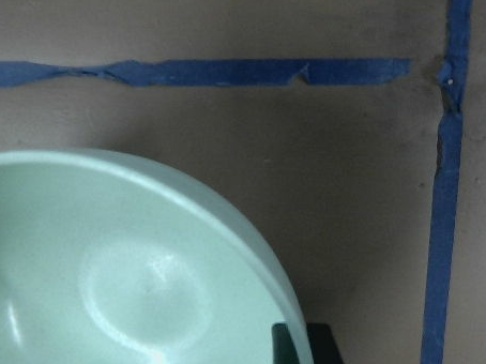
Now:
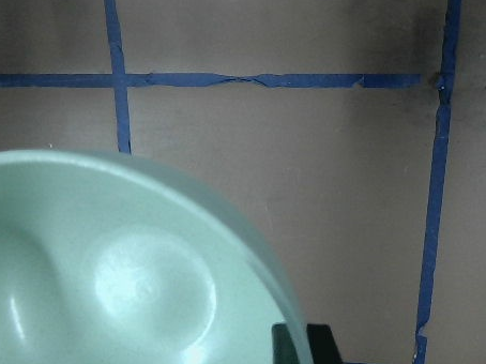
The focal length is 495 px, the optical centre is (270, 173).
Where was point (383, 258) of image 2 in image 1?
out of view
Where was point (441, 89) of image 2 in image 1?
[447, 85]
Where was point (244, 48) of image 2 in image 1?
[82, 12]
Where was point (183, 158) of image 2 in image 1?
out of view
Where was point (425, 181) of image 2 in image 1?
[421, 249]
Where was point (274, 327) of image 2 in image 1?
on the gripper
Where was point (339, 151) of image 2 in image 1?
[269, 201]
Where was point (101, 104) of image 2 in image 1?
out of view
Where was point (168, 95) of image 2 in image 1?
out of view
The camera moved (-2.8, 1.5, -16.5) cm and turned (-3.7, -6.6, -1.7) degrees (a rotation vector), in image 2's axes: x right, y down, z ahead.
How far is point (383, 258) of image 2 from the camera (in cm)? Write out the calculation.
In image 1: out of view, so can't triangulate
Depth ~ 38.6 cm
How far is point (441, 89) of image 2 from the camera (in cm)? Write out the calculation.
In image 1: (447, 85)
Lens distortion: small
Corrected for the turn = (447, 85) rotated by (3.7, 6.6, 1.7) degrees = (521, 53)
Parallax in x = 521 - 441 = 80 px
Pixels from centre = 521 - 270 = 251 px
Depth = (focal length * move right - pixels from centre * move ahead) / parallax = (495 * (-2.8) - 251 * (-16.5)) / 80 = (-1386 - (-4141.5)) / 80 = 2755.5 / 80 = 34.4 cm
